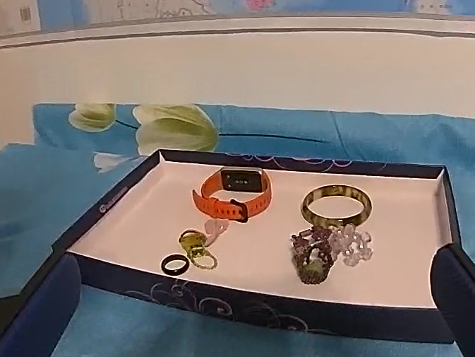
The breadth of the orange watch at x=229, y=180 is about 2.8 in.
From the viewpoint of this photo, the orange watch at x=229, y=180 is 16.6 in away.
